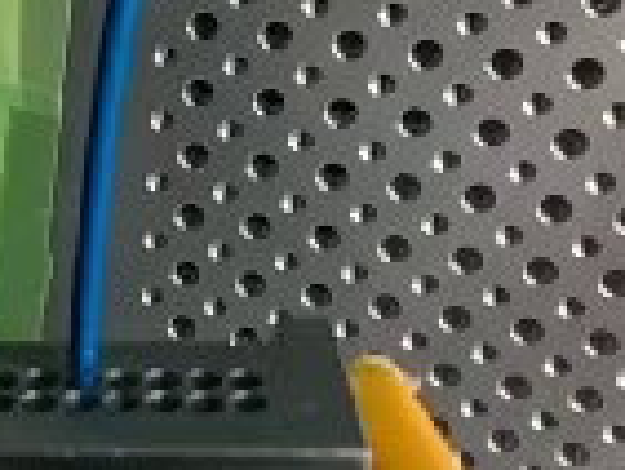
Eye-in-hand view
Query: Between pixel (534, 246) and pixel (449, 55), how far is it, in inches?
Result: approx. 2.4 inches
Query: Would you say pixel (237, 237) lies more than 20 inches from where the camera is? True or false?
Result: false
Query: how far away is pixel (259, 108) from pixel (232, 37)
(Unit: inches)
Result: approx. 0.9 inches
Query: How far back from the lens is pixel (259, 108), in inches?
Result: approx. 14.9 inches
